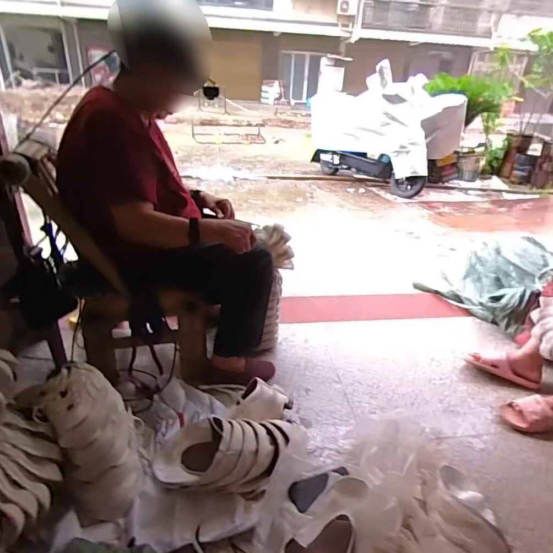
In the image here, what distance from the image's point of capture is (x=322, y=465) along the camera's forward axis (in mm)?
984

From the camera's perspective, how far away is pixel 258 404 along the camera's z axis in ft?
3.407

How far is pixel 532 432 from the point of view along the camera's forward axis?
1.092 m

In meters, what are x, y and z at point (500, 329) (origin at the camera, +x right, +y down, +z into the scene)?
(0.908, 0.213, 1.545)

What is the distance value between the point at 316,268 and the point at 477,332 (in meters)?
0.870

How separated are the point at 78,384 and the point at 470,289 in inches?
66.40

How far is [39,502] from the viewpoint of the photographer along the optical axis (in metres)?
0.689

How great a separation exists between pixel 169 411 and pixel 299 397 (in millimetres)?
393

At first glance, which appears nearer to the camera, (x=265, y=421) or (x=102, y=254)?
(x=265, y=421)

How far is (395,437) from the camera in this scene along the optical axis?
3.017 ft

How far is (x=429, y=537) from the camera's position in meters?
0.740

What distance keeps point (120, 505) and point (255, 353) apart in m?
0.599

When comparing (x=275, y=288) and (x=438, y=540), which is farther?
(x=275, y=288)

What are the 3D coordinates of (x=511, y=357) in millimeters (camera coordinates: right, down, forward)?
(775, 266, 1257)

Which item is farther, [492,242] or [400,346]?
[492,242]

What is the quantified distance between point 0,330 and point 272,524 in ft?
2.843

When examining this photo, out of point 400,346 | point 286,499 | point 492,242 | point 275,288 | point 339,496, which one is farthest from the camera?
point 492,242

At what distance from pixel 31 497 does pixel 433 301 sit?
64.92 inches

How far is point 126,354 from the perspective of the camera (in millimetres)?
1399

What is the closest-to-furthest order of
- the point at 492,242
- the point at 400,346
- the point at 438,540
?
1. the point at 438,540
2. the point at 400,346
3. the point at 492,242

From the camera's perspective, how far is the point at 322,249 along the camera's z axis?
2499 millimetres

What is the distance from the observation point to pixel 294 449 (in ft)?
2.850

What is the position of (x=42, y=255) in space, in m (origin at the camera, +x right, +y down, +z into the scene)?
(-0.652, -0.059, 1.065)
